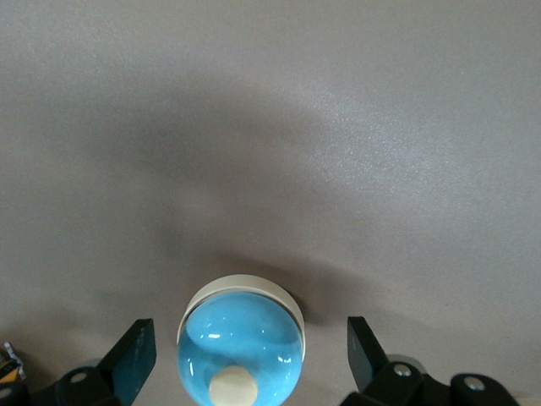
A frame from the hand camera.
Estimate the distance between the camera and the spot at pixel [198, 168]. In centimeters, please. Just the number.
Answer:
15.6
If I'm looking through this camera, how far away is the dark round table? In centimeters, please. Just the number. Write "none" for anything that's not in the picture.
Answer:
none
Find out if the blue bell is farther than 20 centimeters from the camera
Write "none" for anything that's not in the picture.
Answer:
No.
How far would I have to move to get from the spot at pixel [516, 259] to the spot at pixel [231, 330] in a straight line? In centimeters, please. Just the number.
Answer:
14.0
